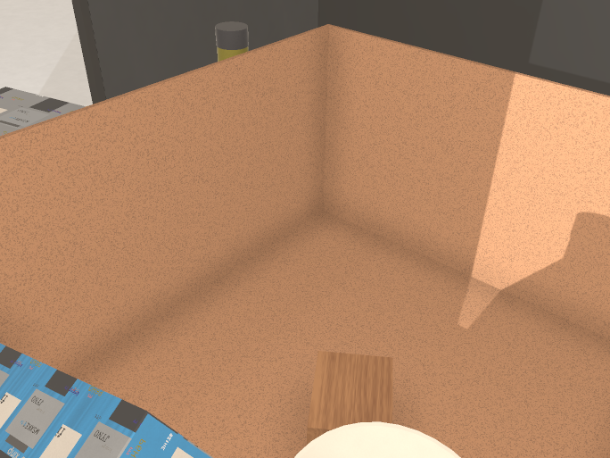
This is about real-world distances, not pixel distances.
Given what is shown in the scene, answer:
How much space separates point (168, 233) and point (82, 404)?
0.25 m

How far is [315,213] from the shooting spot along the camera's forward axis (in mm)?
720

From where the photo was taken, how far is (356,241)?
678 millimetres

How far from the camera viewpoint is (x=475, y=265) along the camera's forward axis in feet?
2.03

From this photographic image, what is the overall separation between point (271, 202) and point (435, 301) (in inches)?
7.80

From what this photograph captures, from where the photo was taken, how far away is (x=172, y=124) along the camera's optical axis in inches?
19.60

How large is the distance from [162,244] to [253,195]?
0.12m

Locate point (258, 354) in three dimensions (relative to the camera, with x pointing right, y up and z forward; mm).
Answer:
(-41, -111, 534)

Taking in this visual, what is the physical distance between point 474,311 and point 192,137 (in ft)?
1.02

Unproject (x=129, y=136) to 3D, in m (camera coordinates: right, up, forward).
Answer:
(-0.134, 0.071, 0.469)

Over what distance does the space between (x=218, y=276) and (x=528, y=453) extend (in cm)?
33.0

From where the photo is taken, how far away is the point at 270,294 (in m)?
0.60

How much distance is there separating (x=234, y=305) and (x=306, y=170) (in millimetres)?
176

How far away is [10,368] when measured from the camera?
0.36m

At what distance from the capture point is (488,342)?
549 millimetres

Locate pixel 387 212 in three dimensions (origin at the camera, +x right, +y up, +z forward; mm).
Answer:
(91, 18, 666)

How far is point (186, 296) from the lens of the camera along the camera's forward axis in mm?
593

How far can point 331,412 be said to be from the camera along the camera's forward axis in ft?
1.41
